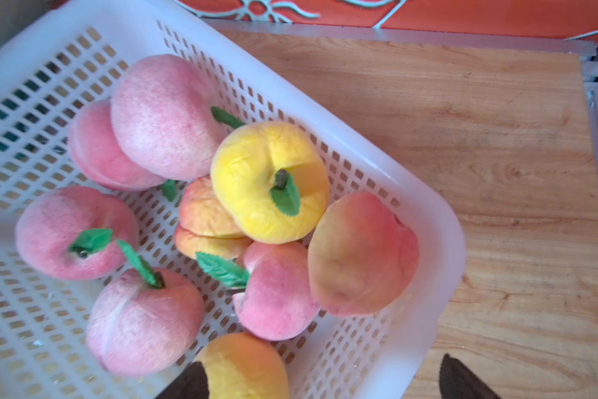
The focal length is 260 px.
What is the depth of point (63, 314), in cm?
21.6
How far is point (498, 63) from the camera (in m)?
0.309
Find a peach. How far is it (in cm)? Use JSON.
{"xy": [364, 248], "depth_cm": 14.3}
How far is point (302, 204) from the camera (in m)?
0.166
